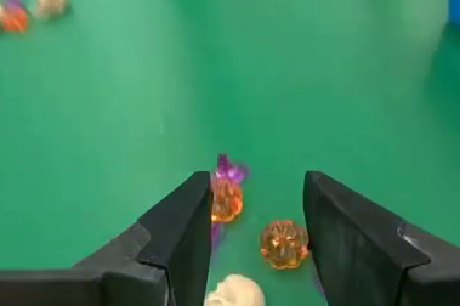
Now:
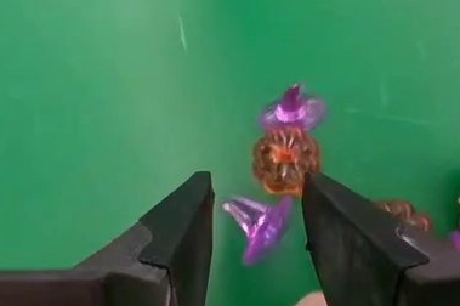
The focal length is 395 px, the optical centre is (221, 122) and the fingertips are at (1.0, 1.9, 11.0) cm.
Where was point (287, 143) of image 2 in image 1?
[221, 189]
